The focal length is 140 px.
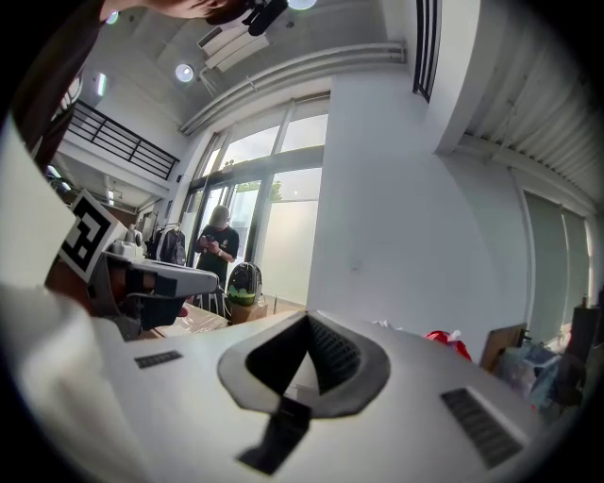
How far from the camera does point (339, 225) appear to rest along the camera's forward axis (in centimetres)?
120.1

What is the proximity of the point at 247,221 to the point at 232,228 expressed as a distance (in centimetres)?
45.7

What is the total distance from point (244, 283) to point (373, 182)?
152.9 centimetres

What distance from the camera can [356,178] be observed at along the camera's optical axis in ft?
4.040

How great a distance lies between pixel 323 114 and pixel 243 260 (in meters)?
2.743

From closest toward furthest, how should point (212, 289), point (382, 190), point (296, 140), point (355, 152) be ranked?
point (212, 289), point (382, 190), point (355, 152), point (296, 140)

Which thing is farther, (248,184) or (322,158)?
(248,184)

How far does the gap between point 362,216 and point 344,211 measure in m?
0.159

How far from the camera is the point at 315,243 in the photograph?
4.028 ft

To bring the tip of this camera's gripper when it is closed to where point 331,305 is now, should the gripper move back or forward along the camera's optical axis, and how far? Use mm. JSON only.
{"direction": "forward", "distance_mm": 976}

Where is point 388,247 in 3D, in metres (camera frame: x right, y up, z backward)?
(0.634, -0.061, -1.044)

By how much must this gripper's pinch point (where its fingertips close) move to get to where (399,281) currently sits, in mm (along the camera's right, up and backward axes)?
(705, -266, -853)

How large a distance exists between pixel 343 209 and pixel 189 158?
13.700 ft

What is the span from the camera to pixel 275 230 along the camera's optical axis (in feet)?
5.893

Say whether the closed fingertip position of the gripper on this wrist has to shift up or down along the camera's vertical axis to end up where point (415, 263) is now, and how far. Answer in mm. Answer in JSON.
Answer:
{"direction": "down", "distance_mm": 131}

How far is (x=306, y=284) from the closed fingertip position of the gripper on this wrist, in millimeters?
1437

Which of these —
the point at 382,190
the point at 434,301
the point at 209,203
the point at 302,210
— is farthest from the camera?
the point at 209,203

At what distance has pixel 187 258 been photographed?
7.237ft

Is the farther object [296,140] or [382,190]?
[296,140]

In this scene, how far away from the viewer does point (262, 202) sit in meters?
1.928

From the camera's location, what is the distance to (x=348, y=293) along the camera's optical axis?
106.4 centimetres

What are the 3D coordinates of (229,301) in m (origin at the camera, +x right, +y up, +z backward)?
(-0.682, -0.534, -1.089)

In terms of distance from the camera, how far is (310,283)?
117.0 centimetres

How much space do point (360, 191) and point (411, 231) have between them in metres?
0.562

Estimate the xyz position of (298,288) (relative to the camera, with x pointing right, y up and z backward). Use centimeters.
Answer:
(-10.5, -52.5, -150.0)

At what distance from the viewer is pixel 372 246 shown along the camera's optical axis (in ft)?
3.568

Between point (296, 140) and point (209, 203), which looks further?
point (209, 203)
